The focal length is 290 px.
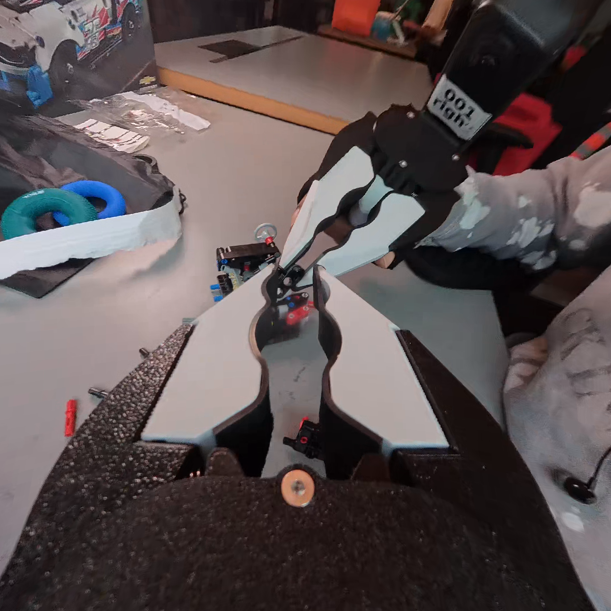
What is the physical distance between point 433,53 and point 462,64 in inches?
142.17

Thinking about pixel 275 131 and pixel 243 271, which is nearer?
pixel 243 271

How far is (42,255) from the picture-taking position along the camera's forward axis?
238 millimetres

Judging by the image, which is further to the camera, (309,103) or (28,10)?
(309,103)

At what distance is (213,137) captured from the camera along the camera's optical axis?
50.7cm

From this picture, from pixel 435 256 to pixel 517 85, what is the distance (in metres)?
0.216

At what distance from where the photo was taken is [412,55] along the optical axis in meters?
2.056

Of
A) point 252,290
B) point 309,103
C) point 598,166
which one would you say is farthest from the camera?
point 309,103

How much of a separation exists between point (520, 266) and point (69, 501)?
457 millimetres

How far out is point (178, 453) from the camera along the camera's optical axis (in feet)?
0.199

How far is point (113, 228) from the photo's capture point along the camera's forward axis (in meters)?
0.261

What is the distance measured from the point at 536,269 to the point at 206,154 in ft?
1.628

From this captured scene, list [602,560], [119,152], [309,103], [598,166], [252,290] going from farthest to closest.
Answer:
[309,103] → [119,152] → [598,166] → [602,560] → [252,290]

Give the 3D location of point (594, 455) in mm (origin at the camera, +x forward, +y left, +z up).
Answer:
(188, -176, -91)

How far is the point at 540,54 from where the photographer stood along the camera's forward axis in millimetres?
135

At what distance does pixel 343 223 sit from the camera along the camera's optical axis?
0.811ft

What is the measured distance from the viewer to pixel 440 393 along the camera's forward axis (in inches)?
2.98

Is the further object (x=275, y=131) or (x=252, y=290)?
(x=275, y=131)

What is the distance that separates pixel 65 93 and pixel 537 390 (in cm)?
72.2

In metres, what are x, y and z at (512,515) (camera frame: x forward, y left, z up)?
(0.054, -0.037, -0.037)

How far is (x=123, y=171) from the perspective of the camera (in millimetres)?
332

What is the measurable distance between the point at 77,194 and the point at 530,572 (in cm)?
38.0

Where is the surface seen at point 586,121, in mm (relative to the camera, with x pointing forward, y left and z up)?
(808, -760, 501)
